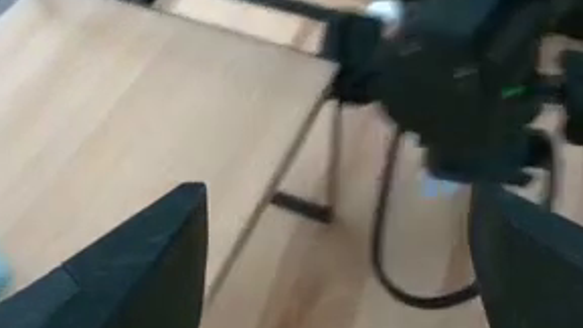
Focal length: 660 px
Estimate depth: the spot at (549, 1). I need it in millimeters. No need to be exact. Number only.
272
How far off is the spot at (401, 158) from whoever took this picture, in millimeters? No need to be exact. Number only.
483
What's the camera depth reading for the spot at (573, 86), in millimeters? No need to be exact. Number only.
369
